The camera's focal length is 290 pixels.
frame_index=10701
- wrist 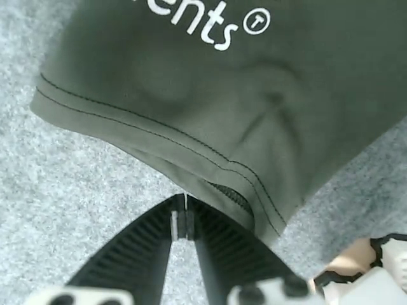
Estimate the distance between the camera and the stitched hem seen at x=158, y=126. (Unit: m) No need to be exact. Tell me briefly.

0.15 m, roughly.

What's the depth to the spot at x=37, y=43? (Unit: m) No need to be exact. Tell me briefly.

About 0.13 m.

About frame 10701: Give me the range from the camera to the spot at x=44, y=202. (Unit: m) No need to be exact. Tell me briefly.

0.17 m from the camera.

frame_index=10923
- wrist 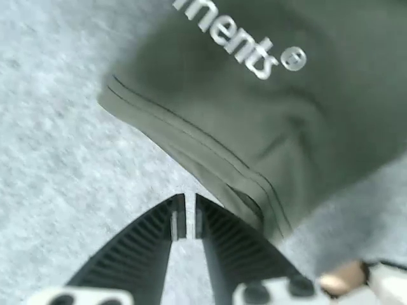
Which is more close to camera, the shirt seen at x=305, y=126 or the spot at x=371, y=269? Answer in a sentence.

It's the shirt seen at x=305, y=126.

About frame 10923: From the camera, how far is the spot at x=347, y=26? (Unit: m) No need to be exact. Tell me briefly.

0.16 m from the camera.

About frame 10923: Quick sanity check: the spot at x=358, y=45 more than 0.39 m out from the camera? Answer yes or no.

No

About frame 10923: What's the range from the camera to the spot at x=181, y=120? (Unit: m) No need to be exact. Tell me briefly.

Somewhere near 0.18 m.

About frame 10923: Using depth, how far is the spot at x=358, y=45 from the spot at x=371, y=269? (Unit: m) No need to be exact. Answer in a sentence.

I get 0.17 m.

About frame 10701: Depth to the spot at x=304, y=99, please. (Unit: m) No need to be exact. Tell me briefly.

Around 0.16 m.

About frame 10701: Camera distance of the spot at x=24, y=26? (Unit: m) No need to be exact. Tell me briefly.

Looks like 0.13 m.

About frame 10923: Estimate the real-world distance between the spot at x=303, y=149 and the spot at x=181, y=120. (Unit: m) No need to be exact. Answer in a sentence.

I get 0.08 m.

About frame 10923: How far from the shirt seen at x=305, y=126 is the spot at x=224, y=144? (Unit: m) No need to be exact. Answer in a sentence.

It comes to 0.05 m.

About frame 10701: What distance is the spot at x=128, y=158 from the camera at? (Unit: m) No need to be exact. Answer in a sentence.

It's 0.17 m away.

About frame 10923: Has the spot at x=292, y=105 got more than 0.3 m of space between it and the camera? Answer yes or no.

No

